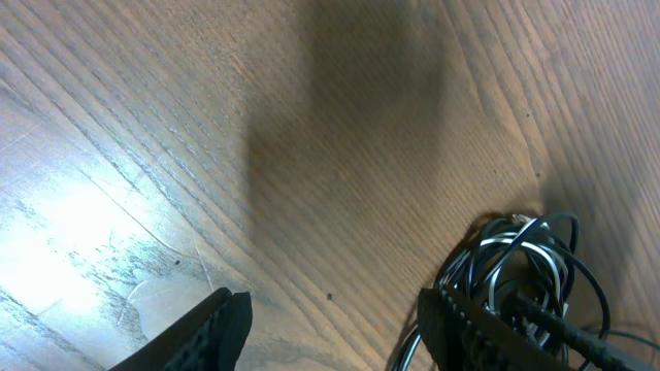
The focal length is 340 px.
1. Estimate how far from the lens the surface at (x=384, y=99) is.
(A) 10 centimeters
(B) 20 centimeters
B
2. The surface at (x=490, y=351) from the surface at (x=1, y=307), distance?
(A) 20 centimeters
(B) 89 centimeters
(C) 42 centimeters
A
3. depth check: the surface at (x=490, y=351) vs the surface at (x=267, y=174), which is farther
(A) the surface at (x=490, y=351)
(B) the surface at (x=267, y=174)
B
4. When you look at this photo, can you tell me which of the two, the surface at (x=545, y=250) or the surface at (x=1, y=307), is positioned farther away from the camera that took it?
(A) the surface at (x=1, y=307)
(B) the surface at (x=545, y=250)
B
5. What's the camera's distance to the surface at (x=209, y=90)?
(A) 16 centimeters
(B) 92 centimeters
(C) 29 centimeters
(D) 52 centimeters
A
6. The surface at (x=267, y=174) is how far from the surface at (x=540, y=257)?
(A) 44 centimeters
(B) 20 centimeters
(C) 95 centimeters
B
